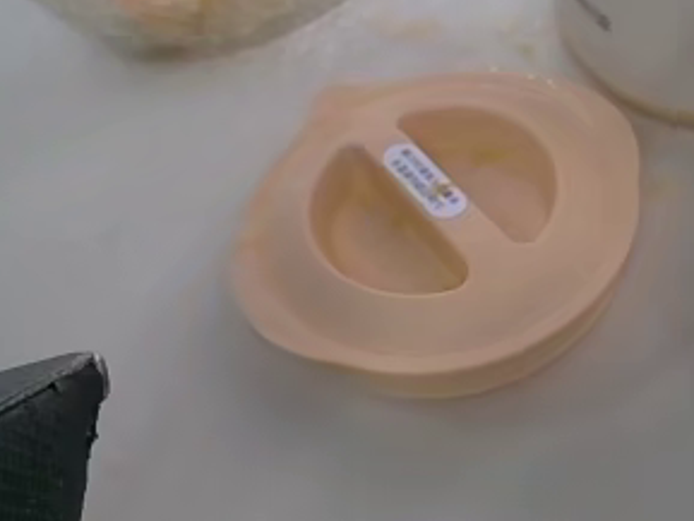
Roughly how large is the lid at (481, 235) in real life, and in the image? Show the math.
Actual size ≈ 12.2 cm
Endpoints: (241, 235), (632, 235)
Apparent size = 632 − 241 = 391 px
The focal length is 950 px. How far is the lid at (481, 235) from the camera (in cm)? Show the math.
Depth = focal length × actual size / apparent size = 950 × 12.2 / 391 = 29.6 cm
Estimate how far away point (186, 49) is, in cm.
40.3
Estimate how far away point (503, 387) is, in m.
0.28
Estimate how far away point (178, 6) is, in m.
0.37
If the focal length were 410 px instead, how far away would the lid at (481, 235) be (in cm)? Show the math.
Depth = focal length × actual size / apparent size = 410 × 12.2 / 391 = 12.8 cm
